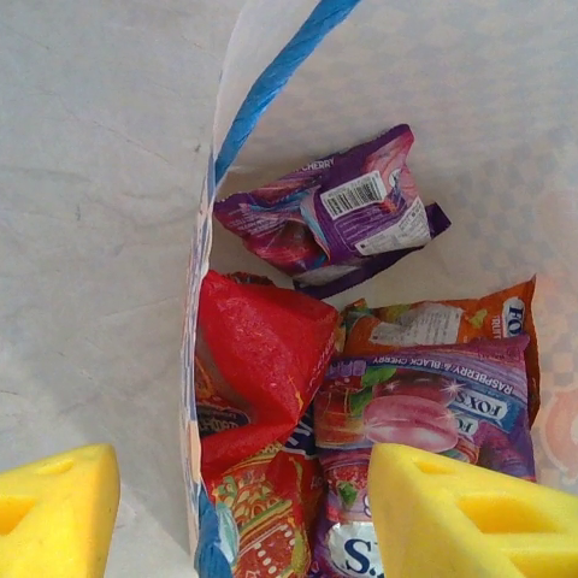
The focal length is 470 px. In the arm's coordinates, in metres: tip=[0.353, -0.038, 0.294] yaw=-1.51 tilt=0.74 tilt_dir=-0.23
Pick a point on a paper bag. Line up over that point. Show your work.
Paper bag: at (537, 145)
Spot straight below the gripper: (149, 425)
Error right in the picture ≈ 0.182 m
Error up in the picture ≈ 0.145 m
Picture right, in the arm's axes = (cos(yaw), sin(yaw)) = (cos(-1.51), sin(-1.51)) = (0.061, -0.998)
Picture up, in the arm's axes = (-sin(yaw), cos(yaw)) = (0.998, 0.061)
Move = error right * picture right + error up * picture up = 0.182 * (0.061, -0.998) + 0.145 * (0.998, 0.061) = (0.156, -0.173) m
New position = tip + move = (0.353, -0.038) + (0.156, -0.173) = (0.509, -0.211) m
Length of the move = sqrt(0.156^2 + (-0.173)^2) = 0.233 m
Lined up to begin with (within 0.02 m)? 0.233 >= 0.02, so no
